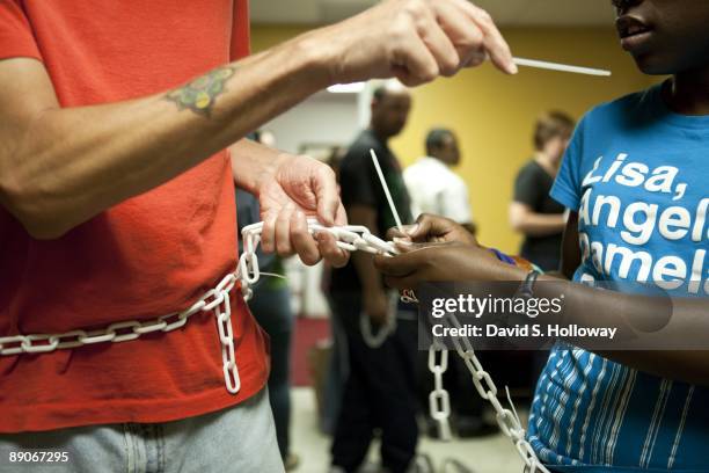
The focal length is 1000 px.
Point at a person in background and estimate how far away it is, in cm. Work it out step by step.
Location: (457, 209)
Edges: (436, 128), (459, 436)
Apparent span = √((459 − 436)² + (436 − 128)²) = 309 px
True span ≈ 151.2 cm
Distance from the camera = focal length × true span / apparent span = 1000 × 151.2 / 309 = 489.3 cm
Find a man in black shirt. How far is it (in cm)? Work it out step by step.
Location: (538, 190)
Edges: (534, 263), (550, 111)
Apparent span = √((550 − 534)² + (263 − 111)²) = 153 px
True span ≈ 73.8 cm
Distance from the camera = focal length × true span / apparent span = 1000 × 73.8 / 153 = 482.4 cm
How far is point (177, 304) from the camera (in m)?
2.490
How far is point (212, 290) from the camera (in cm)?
253.5
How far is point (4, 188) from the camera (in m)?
2.356
